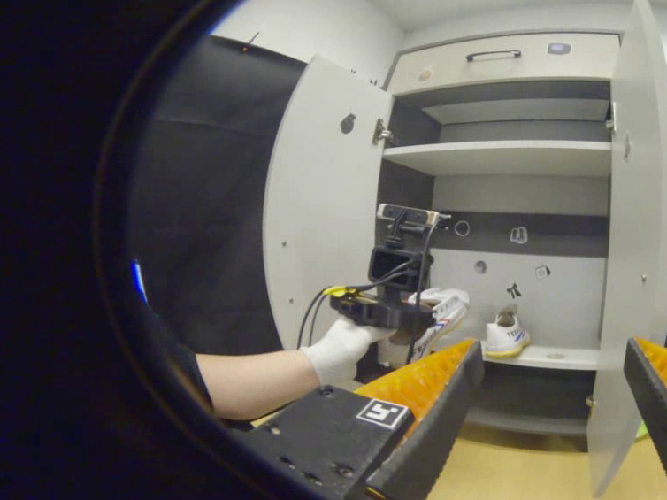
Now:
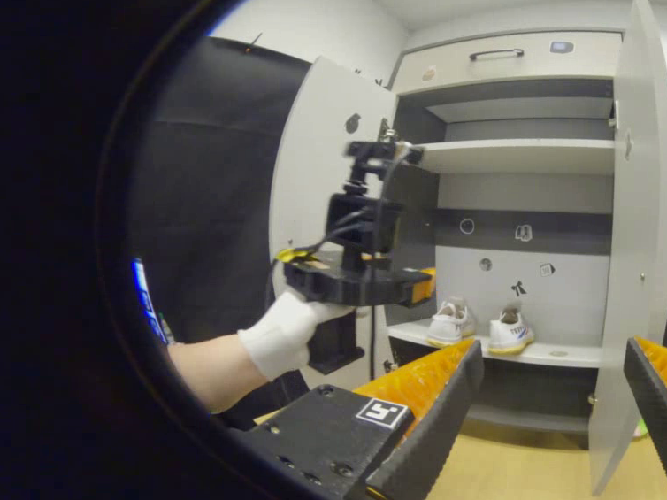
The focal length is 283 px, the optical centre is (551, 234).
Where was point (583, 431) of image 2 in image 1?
[581, 433]
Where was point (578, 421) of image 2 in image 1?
[577, 424]
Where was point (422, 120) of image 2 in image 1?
[417, 121]
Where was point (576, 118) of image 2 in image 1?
[573, 119]
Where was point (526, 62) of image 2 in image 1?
[523, 63]
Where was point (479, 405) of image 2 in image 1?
[477, 408]
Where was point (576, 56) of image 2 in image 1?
[573, 57]
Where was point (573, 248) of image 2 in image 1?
[569, 250]
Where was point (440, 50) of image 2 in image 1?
[436, 51]
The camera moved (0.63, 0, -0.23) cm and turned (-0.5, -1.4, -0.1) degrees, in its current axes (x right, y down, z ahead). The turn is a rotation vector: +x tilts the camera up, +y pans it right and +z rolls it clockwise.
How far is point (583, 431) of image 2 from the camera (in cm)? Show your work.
Same point in image 1: (581, 433)
Lens distortion: too large to triangulate
Depth by eye ≈ 44.7 cm
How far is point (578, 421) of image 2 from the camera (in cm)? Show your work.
Same point in image 1: (577, 424)
Lens distortion: too large to triangulate
Depth by eye ≈ 47.7 cm
